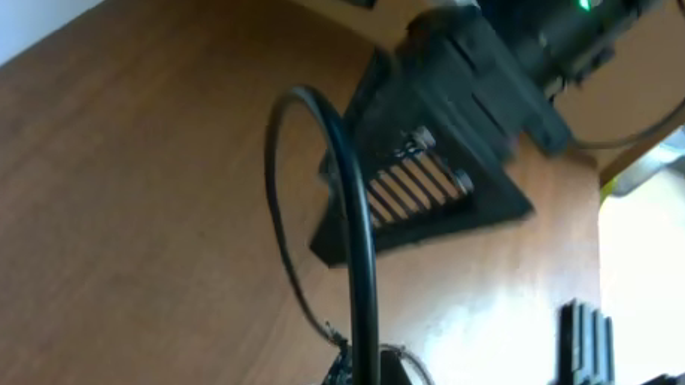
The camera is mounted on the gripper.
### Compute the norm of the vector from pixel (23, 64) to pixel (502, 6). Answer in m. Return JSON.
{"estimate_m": 0.597}

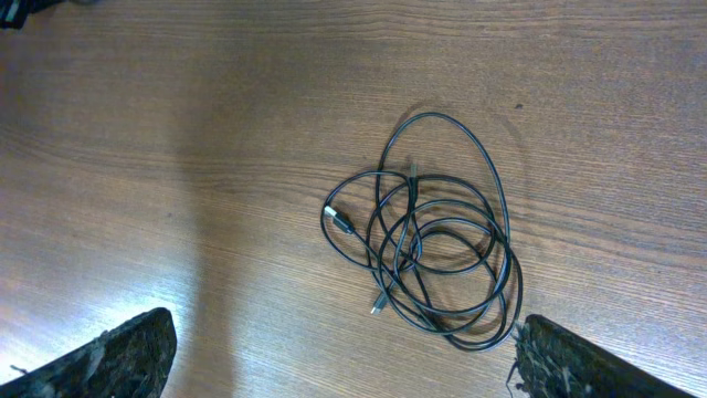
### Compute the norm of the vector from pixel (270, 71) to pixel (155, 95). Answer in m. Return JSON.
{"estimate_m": 0.160}

